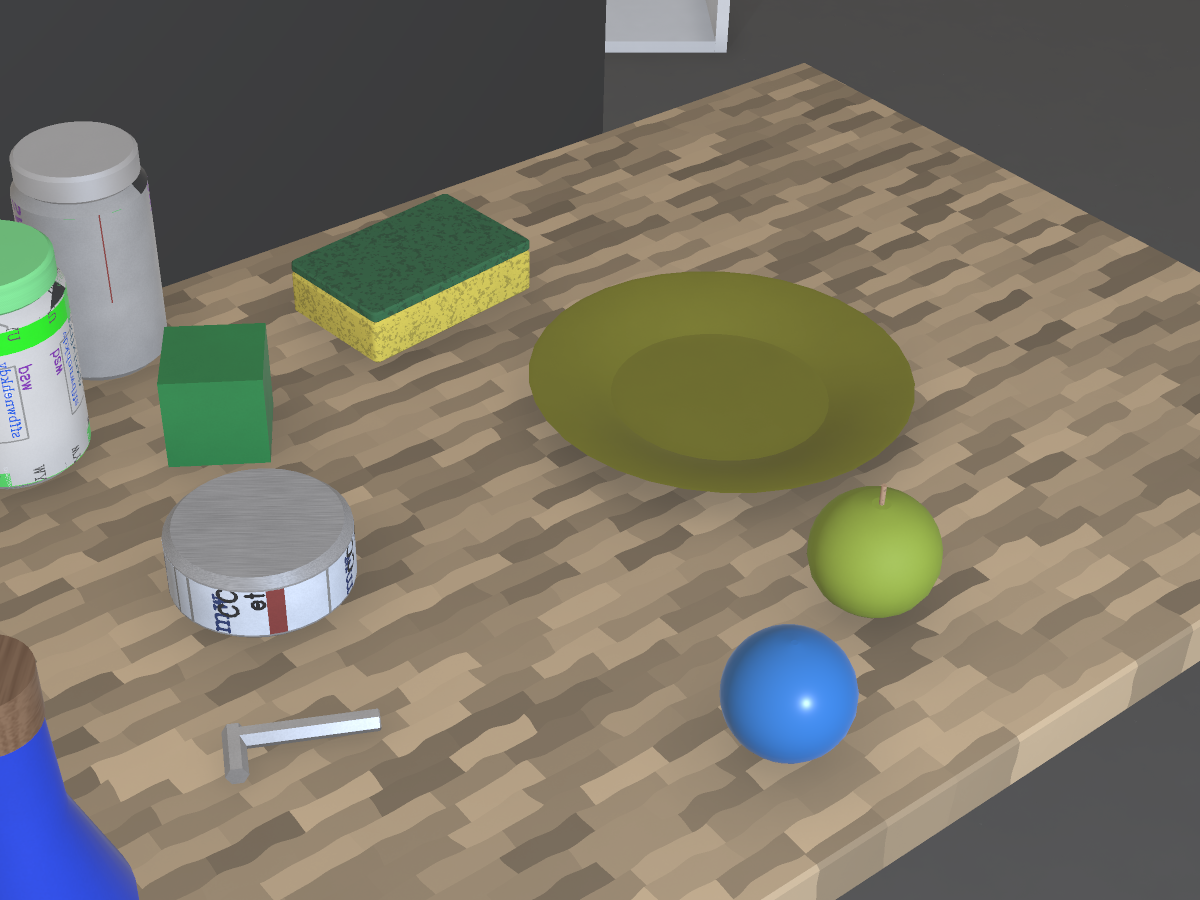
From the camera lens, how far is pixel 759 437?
0.972 meters

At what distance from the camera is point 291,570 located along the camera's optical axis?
0.835 metres

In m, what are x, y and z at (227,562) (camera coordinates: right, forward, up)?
(-0.162, 0.838, -0.049)

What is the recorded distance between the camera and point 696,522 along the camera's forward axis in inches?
36.35

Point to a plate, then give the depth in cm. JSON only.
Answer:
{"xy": [721, 382], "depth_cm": 101.0}

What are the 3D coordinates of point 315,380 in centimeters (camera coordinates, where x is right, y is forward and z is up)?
(-14.9, 100.9, 3.6)

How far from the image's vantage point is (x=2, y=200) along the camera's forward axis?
1254 mm

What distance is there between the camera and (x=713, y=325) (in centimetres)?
104.9

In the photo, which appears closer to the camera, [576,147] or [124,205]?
[124,205]

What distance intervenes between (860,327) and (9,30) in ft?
1.859

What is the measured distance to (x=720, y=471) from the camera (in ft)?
3.077

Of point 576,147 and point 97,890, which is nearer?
point 97,890

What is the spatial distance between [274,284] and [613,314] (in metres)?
0.195

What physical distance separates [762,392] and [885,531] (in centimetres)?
18.2

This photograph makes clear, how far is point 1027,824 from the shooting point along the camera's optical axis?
160.9 cm

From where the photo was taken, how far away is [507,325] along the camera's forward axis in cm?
105.5

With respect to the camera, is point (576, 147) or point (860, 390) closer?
point (860, 390)

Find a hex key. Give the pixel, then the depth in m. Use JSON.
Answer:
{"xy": [289, 733], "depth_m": 0.797}

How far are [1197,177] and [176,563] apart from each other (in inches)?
77.29
